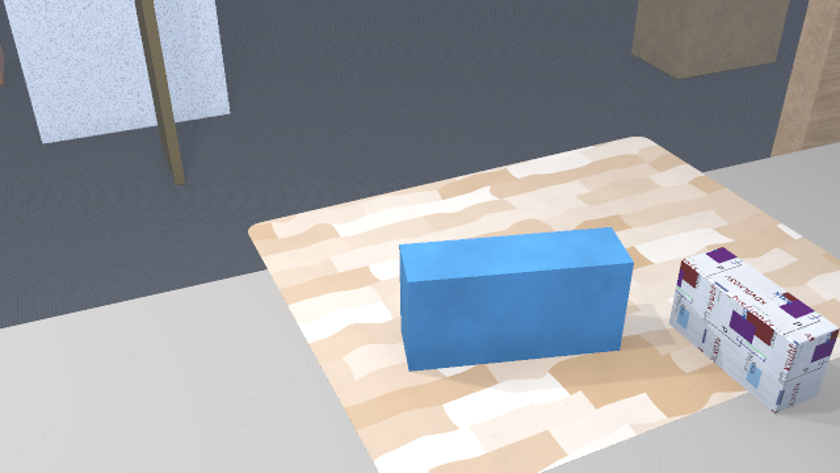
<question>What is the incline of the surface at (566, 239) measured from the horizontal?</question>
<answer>0 degrees</answer>
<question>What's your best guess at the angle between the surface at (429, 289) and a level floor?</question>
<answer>90 degrees</answer>
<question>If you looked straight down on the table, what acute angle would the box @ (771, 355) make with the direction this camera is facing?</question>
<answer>26 degrees</answer>
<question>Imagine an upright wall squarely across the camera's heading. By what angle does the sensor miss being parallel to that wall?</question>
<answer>33 degrees</answer>
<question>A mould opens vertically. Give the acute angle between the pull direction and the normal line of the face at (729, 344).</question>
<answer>90 degrees</answer>
